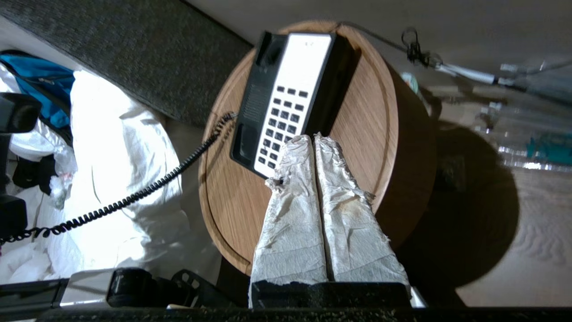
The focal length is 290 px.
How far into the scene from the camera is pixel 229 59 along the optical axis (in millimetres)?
766

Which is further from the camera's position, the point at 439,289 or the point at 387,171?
the point at 439,289

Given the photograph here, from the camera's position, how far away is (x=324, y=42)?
0.35 metres

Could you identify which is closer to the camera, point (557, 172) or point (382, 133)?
point (382, 133)

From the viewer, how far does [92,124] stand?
71.9 cm

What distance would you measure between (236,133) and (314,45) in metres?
0.18

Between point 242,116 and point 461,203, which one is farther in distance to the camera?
point 461,203

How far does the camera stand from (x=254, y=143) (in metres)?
0.44

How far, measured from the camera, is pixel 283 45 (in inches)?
16.21

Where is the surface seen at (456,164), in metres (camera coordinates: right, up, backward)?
(0.476, -0.005, -0.796)

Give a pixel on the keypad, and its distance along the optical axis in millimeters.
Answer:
(286, 116), 388 millimeters

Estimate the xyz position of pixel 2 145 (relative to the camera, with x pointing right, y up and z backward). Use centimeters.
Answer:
(-36.6, 2.3, -36.4)

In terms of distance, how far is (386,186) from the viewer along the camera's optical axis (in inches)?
12.43

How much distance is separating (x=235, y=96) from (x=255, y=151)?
0.17m

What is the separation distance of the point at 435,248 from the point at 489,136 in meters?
0.34

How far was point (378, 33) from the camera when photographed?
1.972 feet

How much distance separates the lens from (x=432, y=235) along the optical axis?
2.673 ft

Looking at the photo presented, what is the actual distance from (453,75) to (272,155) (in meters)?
0.55
